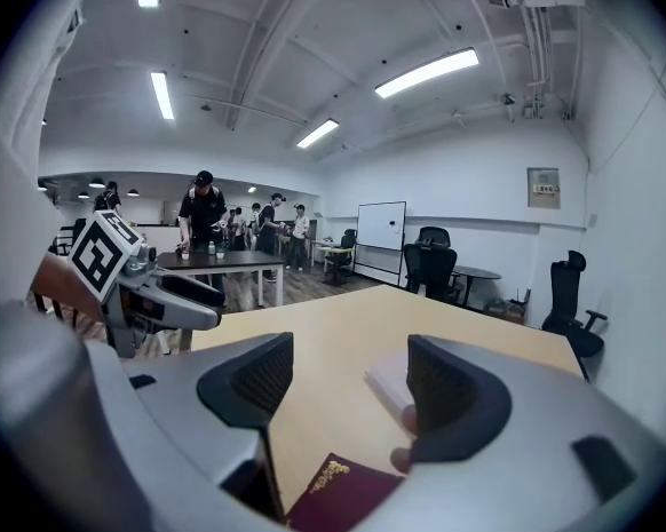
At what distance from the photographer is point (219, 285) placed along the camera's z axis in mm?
2043

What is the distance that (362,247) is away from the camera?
399.2cm

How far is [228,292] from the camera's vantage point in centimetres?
261.5

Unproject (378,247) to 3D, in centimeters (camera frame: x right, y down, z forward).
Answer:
(93.0, -37.3, 345.0)

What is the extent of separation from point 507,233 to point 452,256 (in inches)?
61.01

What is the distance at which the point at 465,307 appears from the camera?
1.991 meters

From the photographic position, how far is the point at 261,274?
87.05 inches

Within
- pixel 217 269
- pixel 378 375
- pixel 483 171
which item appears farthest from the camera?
pixel 483 171

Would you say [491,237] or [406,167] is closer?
[491,237]

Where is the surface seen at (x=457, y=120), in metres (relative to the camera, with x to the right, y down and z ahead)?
(1.991, -2.346, 1.820)

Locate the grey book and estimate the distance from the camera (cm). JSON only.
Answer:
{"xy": [389, 379], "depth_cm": 30.2}

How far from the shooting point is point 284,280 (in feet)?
11.462

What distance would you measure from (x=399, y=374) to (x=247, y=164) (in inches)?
189.56

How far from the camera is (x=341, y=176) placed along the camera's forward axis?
4373mm

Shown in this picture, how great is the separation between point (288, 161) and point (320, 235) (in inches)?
93.94

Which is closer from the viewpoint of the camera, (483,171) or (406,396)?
(406,396)

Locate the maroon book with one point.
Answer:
[341,495]

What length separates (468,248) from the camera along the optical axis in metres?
2.212

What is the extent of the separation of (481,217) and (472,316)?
220.4 cm
